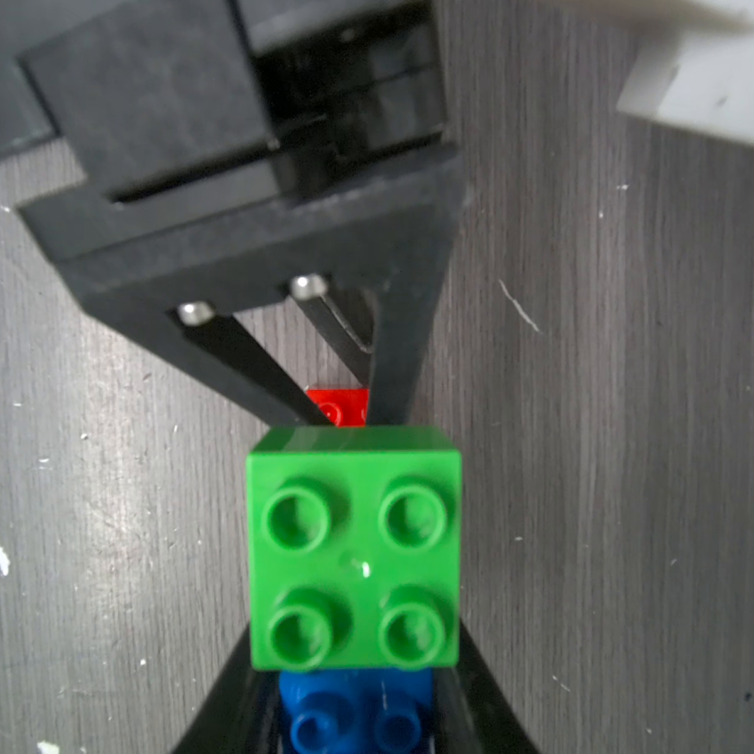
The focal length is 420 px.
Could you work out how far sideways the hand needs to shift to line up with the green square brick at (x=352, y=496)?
0.003 m to the left
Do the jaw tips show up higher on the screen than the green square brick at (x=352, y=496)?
no
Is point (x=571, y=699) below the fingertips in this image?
yes
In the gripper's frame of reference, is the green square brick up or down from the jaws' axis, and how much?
0.045 m up
